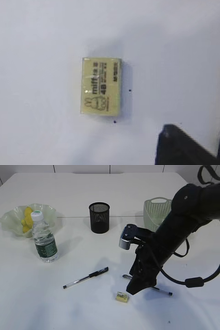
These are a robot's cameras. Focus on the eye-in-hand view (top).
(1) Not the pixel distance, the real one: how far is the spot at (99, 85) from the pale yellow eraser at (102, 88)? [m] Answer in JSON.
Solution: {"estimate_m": 0.002}
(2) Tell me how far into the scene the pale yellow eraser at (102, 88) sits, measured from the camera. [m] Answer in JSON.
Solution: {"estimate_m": 0.187}
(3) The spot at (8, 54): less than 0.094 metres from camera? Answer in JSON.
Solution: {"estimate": false}
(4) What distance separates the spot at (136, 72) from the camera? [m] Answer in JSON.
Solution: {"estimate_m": 0.196}
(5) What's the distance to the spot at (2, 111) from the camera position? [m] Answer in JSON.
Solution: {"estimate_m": 0.209}
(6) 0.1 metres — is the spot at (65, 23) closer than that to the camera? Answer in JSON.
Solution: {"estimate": false}
